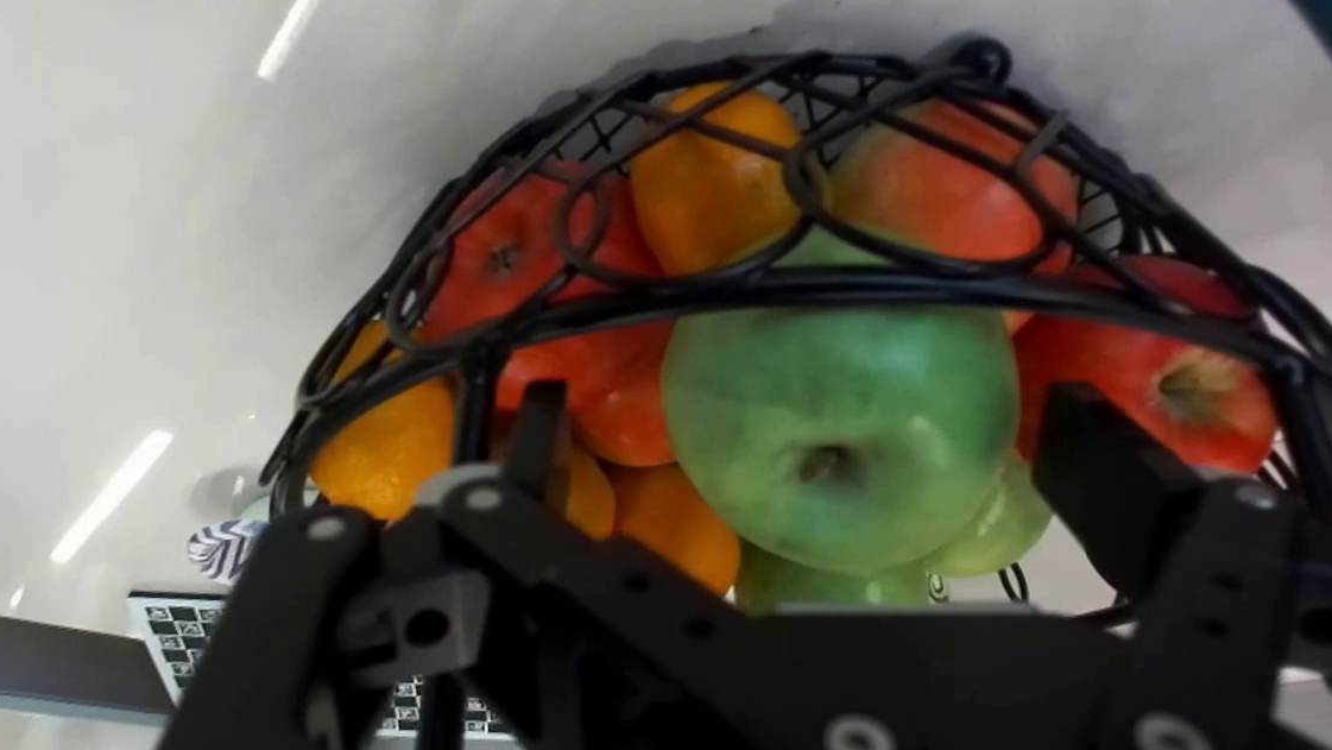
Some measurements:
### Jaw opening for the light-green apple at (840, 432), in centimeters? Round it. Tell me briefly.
Probably around 7 cm.

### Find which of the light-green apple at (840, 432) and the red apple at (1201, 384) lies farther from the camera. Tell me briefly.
The red apple, I'd say.

